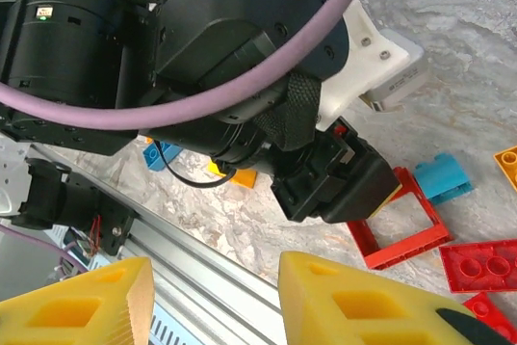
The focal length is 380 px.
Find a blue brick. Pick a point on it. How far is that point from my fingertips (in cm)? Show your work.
Where the fingertips would meet: at (215, 271), depth ≈ 9.3 cm
Blue brick: at (442, 178), depth ≈ 27.9 cm
Ahead = object depth - fingertip depth = 27.9 - 9.3 = 18.6 cm
Right of the fingertips ≈ 17.2 cm
Down from the fingertips ≈ 0.2 cm
Distance = sqrt(ahead^2 + right^2 + down^2) = sqrt(18.6^2 + 17.2^2 + 0.2^2) = 25.3 cm
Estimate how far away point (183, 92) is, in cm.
17.7
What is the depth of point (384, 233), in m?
0.319
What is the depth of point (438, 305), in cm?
6.4
